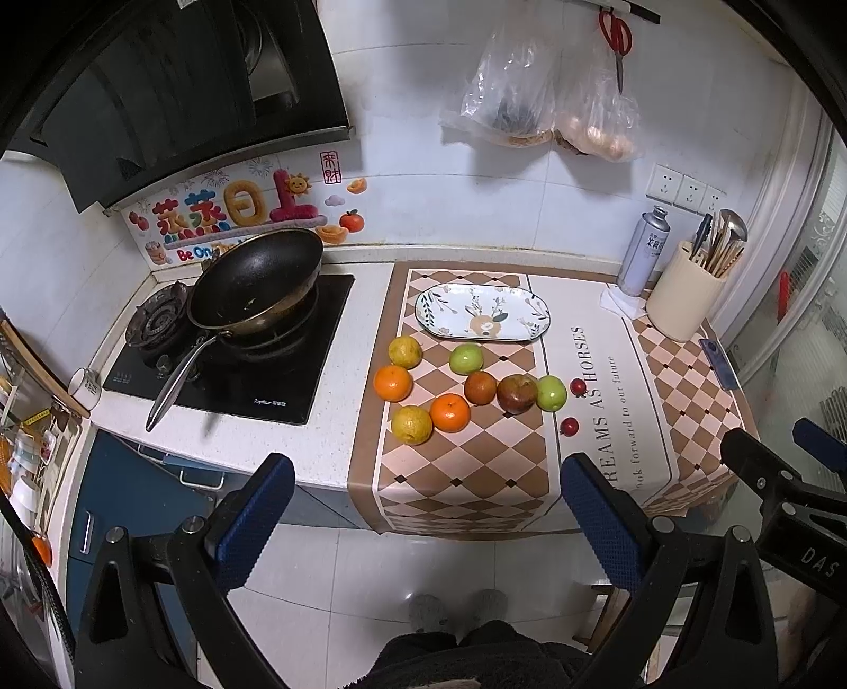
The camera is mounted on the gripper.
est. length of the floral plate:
28 cm.
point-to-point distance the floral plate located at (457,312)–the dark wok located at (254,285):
46 cm.
